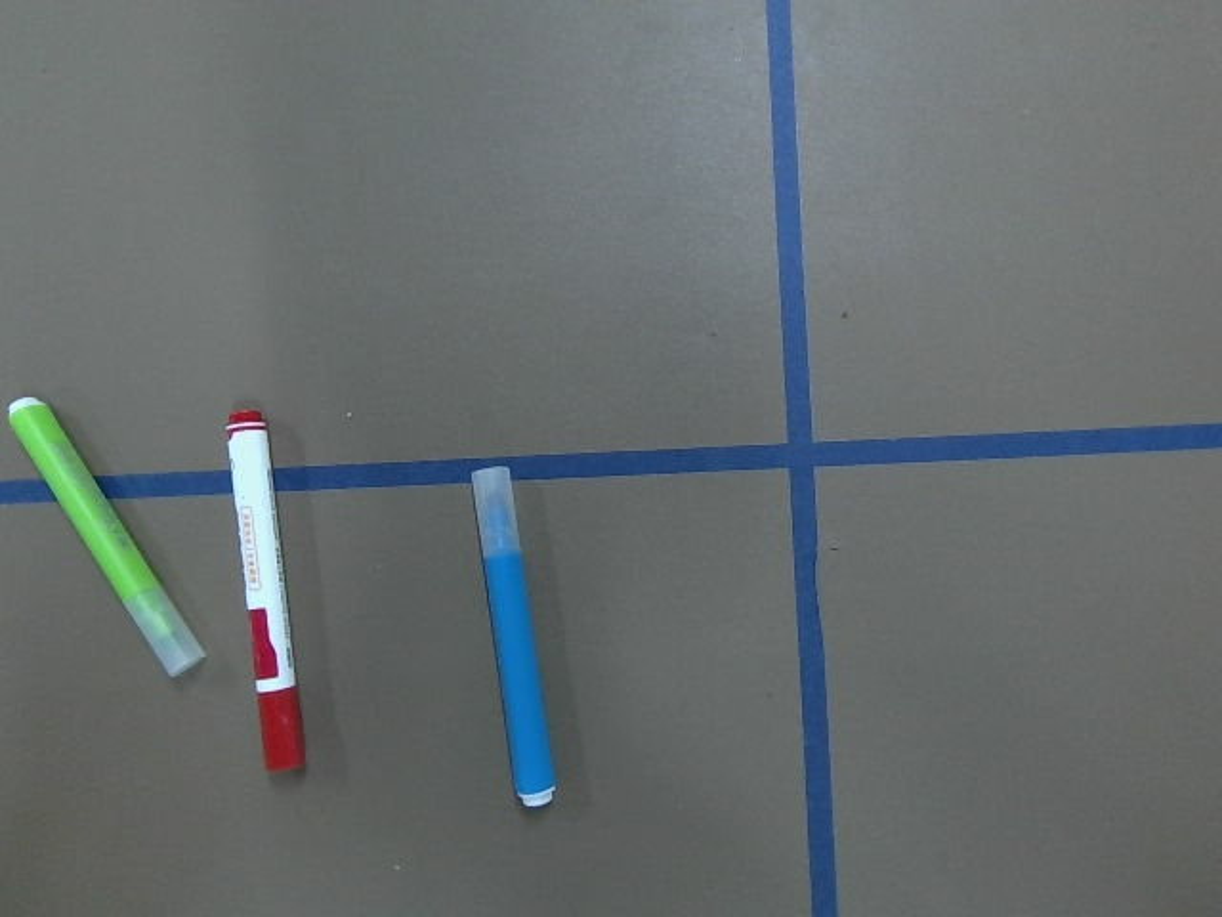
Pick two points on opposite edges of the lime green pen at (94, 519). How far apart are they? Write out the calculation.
Actual size ~ 13.2 cm
Edge pixels: (18, 399), (188, 667)
Size in pixels = sqrt((188 - 18)**2 + (667 - 399)**2) = 317 px
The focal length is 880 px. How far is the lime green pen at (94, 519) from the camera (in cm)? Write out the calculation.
Depth = focal length * actual size / size in pixels = 880 * 13.2 / 317 = 36.6 cm
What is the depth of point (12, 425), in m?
0.365
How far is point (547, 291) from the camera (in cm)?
37.0
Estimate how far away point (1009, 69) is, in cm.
36.8
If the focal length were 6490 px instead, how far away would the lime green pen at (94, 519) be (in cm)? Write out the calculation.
Depth = focal length * actual size / size in pixels = 6490 * 13.2 / 317 = 270.2 cm
